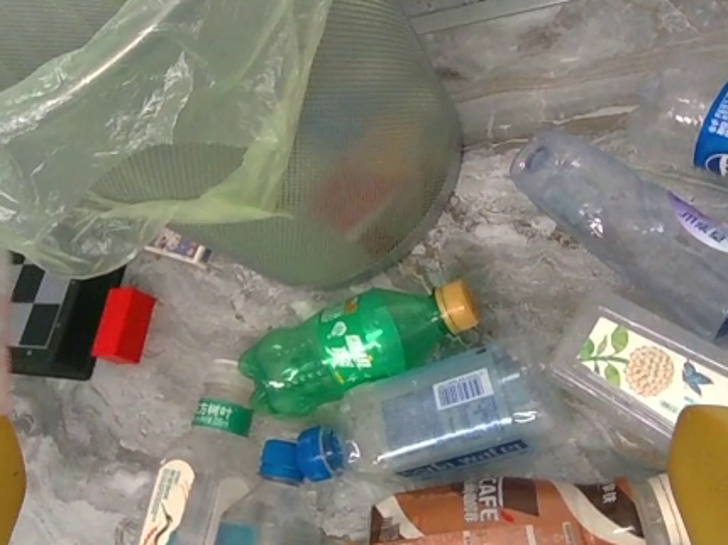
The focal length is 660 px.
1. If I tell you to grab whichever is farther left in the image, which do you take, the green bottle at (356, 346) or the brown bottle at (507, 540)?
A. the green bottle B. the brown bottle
A. the green bottle
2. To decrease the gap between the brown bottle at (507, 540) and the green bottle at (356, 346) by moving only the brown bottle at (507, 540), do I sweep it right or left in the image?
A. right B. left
B. left
